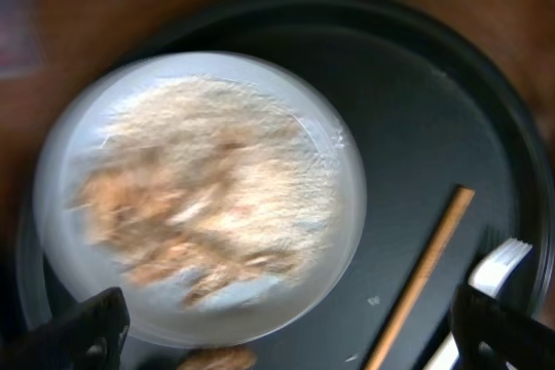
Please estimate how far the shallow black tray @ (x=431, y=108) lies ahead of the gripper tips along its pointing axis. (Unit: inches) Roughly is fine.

Approx. 6 in

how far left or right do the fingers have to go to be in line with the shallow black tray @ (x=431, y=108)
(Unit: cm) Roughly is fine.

10 cm to the right

